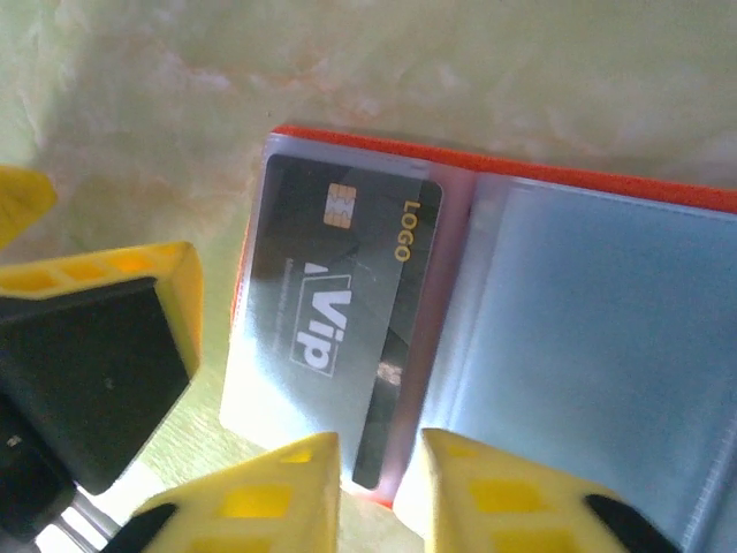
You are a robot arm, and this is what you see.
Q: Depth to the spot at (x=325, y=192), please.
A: 4.9 in
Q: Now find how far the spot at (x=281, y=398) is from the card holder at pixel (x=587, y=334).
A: 3.5 in
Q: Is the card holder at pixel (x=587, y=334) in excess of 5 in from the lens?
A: no
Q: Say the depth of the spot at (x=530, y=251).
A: 3.9 in
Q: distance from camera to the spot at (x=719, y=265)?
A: 3.3 in
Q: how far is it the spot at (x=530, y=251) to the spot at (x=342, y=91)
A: 2.9 in
